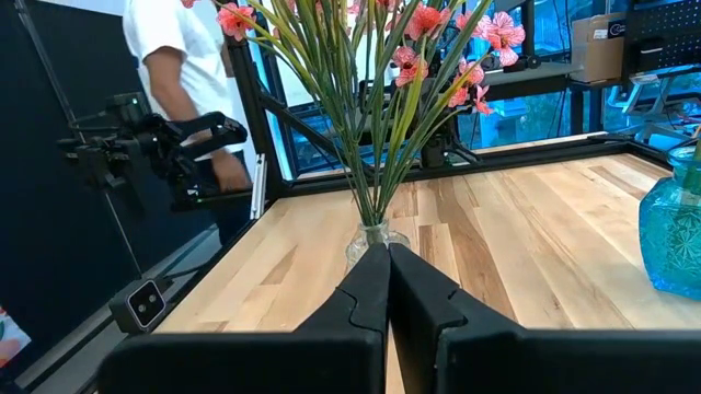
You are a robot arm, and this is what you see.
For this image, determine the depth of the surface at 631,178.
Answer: About 56.9 cm.
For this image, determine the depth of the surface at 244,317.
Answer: About 41.0 cm.
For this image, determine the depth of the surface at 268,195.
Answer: About 80.7 cm.
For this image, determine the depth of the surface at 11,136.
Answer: About 175.6 cm.
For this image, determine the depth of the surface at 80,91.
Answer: About 210.8 cm.
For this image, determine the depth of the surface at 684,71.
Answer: About 193.7 cm.
